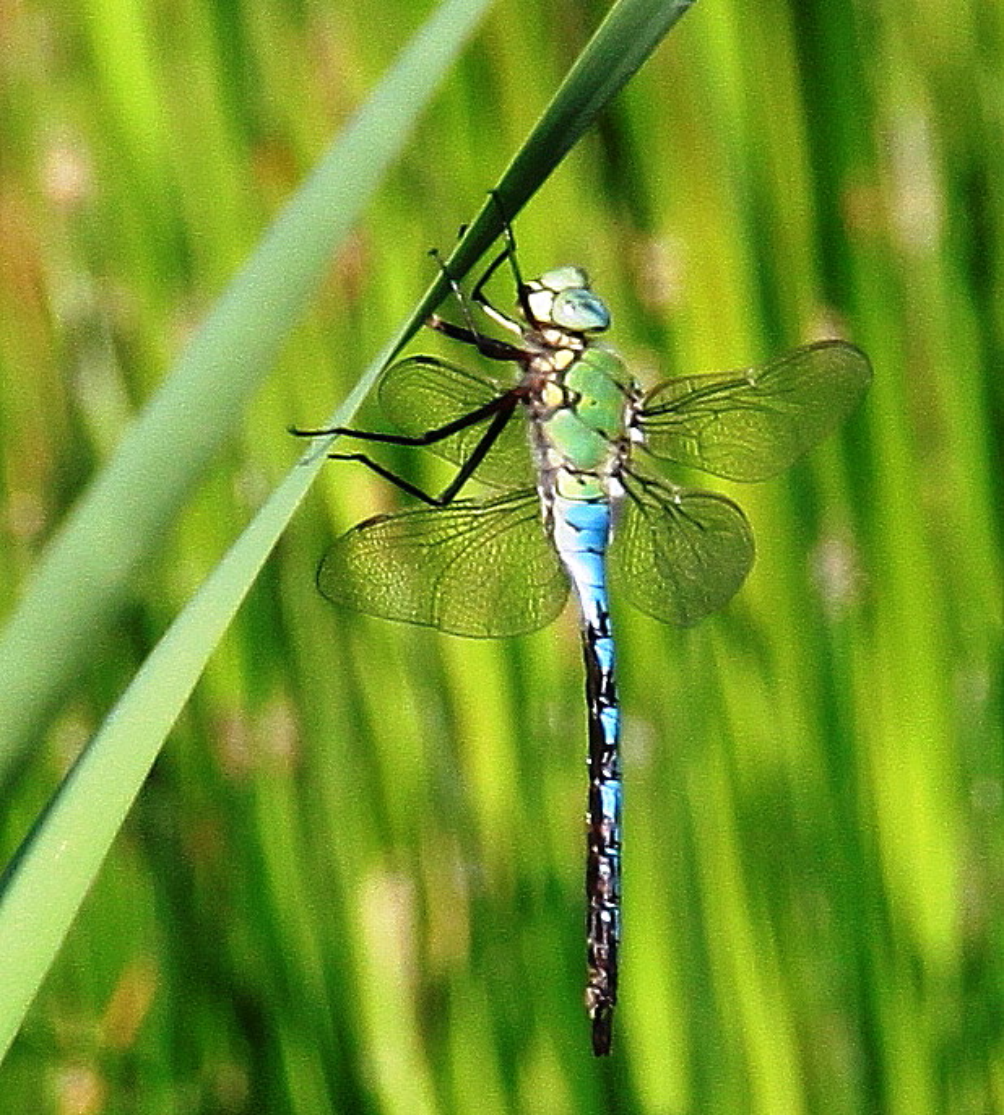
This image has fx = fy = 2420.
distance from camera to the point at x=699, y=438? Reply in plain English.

About 9.4 in from the camera.

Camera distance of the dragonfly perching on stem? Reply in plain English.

Roughly 9.7 in from the viewpoint.

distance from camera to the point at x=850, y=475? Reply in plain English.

Around 9.0 in.

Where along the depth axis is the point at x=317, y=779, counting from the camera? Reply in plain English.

I'd say 8.7 in.

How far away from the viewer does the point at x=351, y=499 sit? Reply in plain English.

Somewhere near 8.9 in.

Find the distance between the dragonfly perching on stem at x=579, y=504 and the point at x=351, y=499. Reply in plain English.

Best guess: 1.1 in.

